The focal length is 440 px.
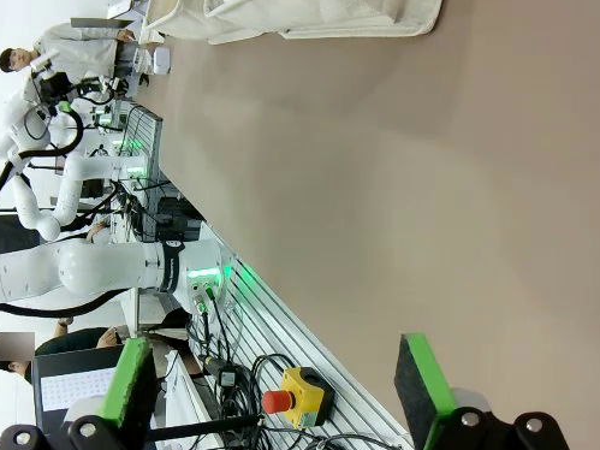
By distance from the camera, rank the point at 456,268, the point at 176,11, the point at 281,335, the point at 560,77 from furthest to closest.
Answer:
1. the point at 281,335
2. the point at 176,11
3. the point at 456,268
4. the point at 560,77

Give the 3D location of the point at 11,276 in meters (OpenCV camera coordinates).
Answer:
(-0.618, 0.106, 0.792)

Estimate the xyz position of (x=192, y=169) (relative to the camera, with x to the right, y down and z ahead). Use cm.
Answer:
(-21.5, -11.3, 85.9)

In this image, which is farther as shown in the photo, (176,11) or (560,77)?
(176,11)

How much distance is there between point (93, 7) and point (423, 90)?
3980 mm

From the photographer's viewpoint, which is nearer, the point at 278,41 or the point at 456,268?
the point at 456,268

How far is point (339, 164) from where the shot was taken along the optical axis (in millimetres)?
438

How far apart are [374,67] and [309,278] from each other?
232 mm

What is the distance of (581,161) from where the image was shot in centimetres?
22.6

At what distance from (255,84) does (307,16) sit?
0.27 metres

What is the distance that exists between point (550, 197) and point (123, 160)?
2014mm

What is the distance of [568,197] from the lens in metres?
0.23

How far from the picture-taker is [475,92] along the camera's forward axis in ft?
0.97

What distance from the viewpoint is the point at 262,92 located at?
1.970 feet

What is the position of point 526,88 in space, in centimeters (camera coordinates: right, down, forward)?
(15.3, -9.2, 25.8)

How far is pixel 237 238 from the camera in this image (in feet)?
2.14

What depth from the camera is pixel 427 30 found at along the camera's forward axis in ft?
1.06

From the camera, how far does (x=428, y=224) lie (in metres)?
0.34

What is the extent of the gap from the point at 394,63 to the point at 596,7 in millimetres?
194

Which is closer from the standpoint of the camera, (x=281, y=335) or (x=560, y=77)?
(x=560, y=77)

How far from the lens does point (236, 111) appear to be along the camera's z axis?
2.221 ft

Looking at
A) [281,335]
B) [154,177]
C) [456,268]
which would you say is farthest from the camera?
[154,177]

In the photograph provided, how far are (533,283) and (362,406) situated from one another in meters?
0.42
